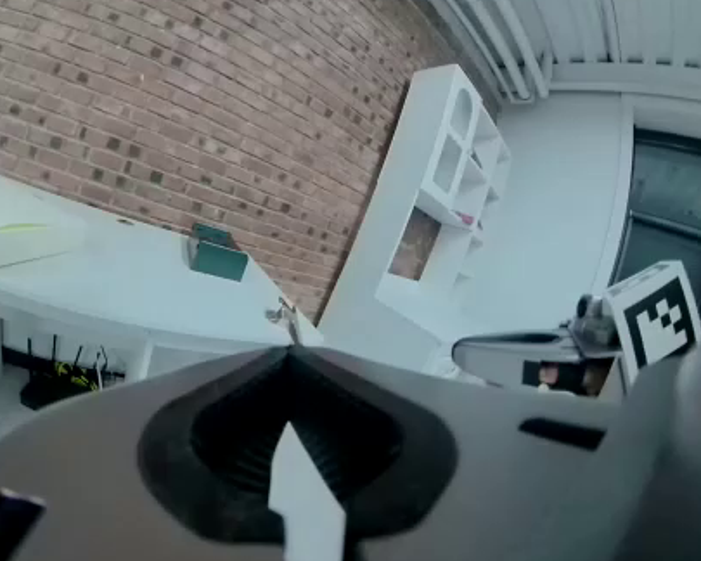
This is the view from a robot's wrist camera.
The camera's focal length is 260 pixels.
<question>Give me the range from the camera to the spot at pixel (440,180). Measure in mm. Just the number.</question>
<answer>1274</answer>
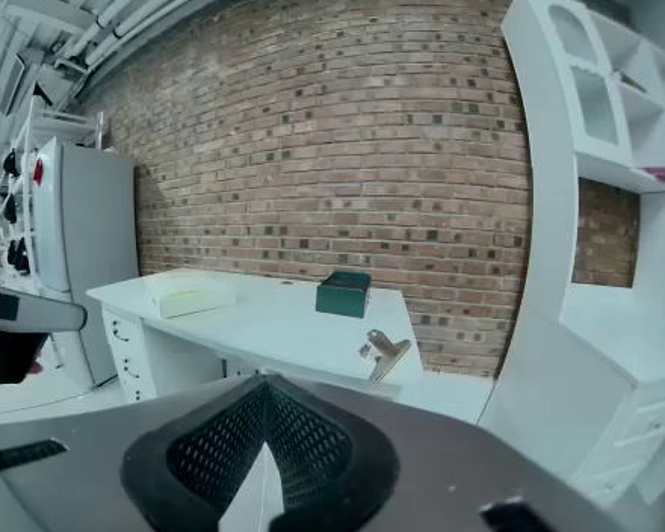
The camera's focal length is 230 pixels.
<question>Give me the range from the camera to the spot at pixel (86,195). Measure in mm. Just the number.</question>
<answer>780</answer>
